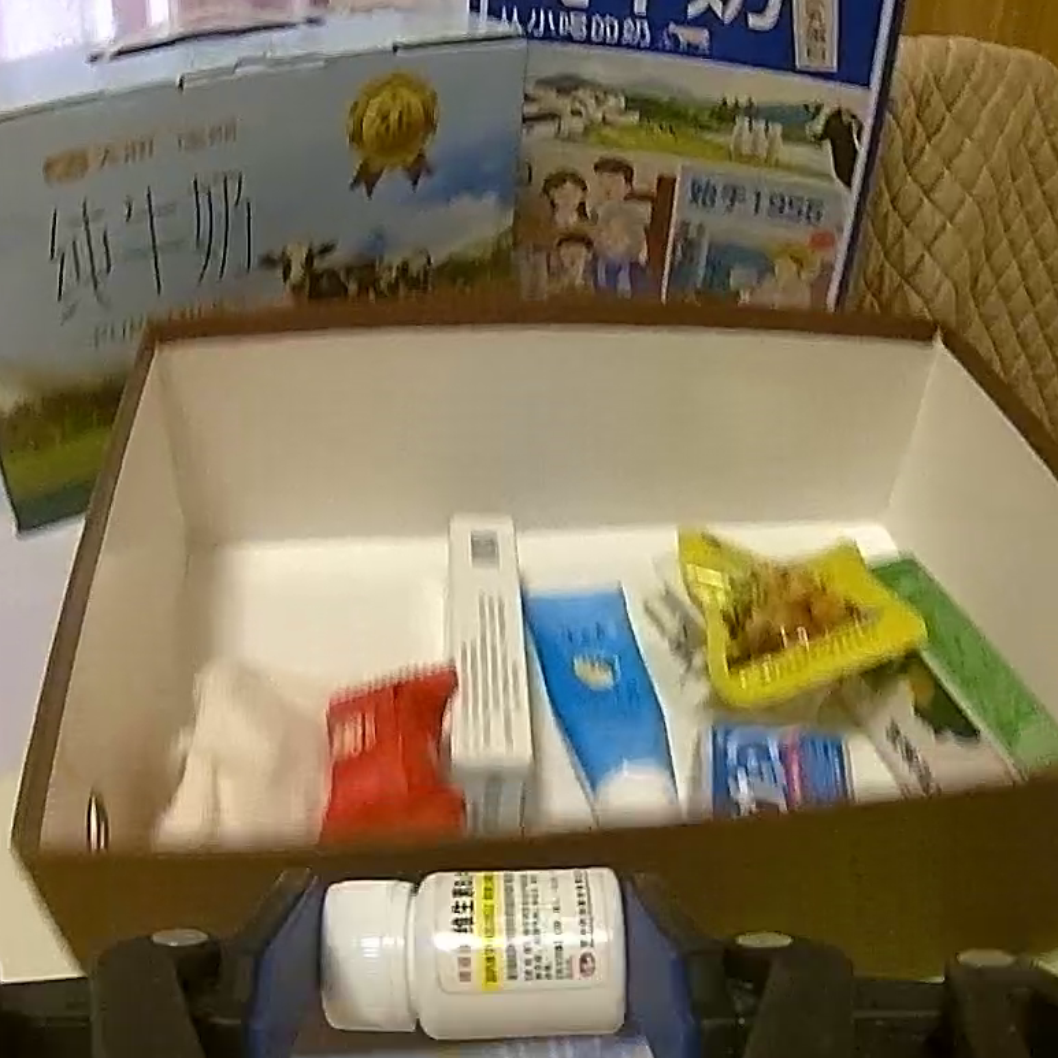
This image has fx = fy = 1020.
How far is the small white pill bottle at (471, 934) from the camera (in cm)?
14.1
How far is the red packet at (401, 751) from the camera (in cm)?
32.0
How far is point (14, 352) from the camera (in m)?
0.390
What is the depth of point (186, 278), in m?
0.414
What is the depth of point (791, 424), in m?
0.434
